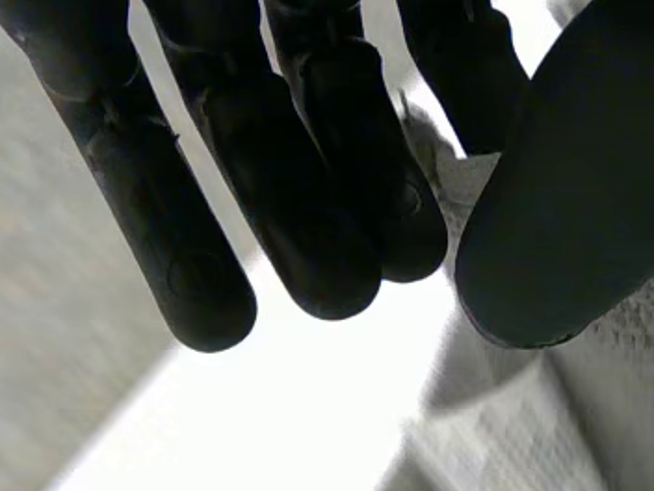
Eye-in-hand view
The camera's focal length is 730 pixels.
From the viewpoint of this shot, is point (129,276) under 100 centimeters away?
Yes

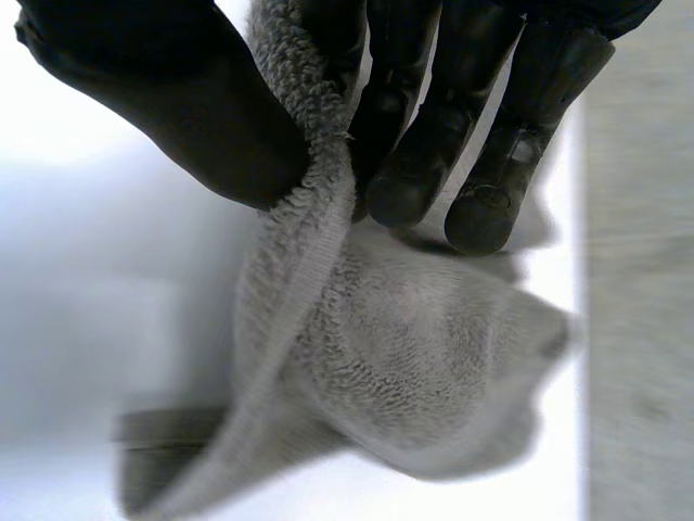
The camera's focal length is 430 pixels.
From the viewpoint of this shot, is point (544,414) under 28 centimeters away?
No

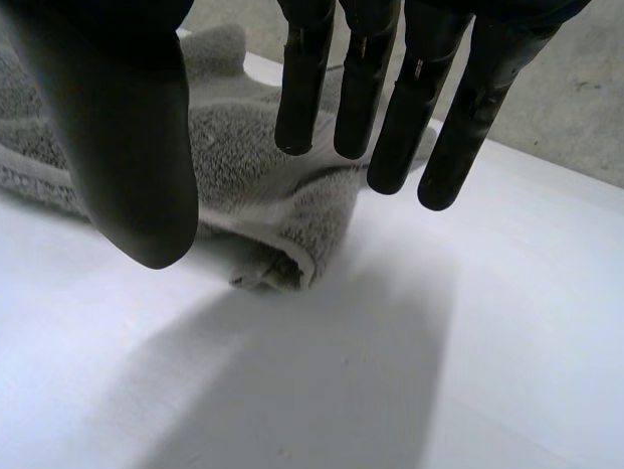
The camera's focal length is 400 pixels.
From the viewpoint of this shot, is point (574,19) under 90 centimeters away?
Yes

